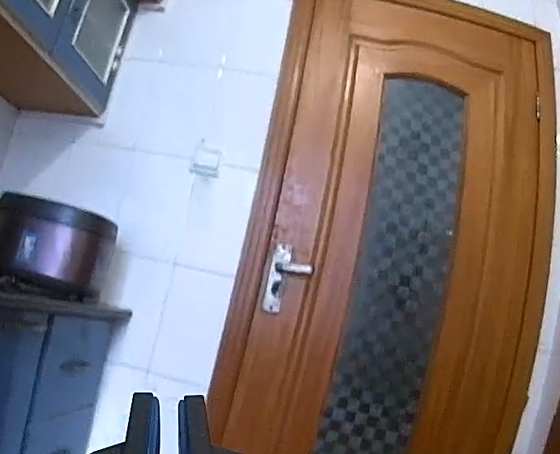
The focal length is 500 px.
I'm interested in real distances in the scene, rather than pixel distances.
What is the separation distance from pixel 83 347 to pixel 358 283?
71.8 centimetres

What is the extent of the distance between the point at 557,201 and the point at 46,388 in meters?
1.460

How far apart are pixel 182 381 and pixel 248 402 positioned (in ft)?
0.605

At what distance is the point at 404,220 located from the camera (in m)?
1.352

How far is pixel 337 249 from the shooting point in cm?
133.1

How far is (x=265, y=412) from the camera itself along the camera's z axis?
4.075 ft

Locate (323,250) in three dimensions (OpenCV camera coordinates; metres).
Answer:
(0.117, 0.061, 1.330)

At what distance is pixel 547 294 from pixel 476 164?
42.0cm

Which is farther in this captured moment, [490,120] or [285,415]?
[490,120]

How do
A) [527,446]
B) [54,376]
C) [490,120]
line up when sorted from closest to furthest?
[54,376], [527,446], [490,120]

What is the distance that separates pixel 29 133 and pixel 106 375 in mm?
787

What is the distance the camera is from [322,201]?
1.357m

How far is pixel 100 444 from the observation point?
4.005 feet

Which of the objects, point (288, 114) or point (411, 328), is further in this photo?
point (288, 114)

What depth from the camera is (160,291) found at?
1312 millimetres

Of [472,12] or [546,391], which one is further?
[472,12]

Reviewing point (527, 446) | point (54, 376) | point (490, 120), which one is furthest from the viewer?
point (490, 120)

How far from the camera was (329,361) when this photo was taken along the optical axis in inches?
50.10

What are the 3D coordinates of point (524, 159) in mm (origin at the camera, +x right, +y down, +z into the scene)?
(746, -213, 1379)

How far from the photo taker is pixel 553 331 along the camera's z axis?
127.2cm

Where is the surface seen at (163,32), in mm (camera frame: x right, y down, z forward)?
(-343, -623, 1476)

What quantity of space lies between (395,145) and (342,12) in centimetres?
46.5

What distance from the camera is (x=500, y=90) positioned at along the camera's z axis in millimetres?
1428
